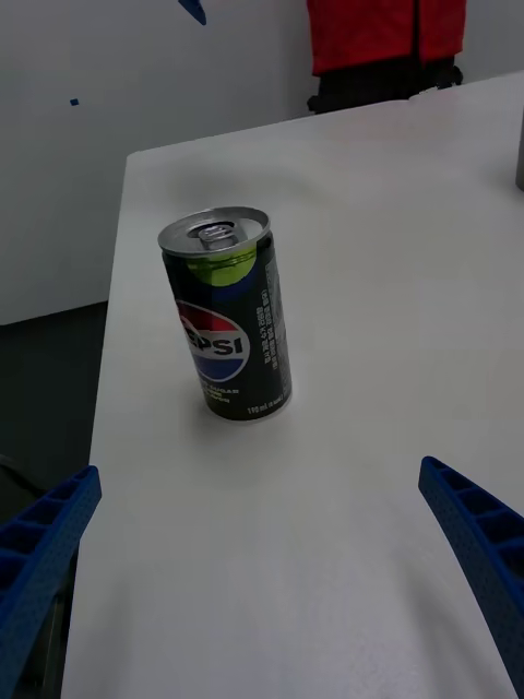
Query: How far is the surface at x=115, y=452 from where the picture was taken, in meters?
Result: 0.229 metres
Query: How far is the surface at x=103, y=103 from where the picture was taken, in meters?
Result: 1.463 metres
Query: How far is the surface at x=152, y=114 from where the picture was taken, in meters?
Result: 1.498 metres
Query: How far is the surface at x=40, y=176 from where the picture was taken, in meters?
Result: 1.587 metres
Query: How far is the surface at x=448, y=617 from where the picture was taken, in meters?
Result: 0.147 metres
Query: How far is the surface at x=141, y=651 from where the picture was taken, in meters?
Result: 0.151 metres
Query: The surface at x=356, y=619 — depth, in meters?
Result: 0.150 metres
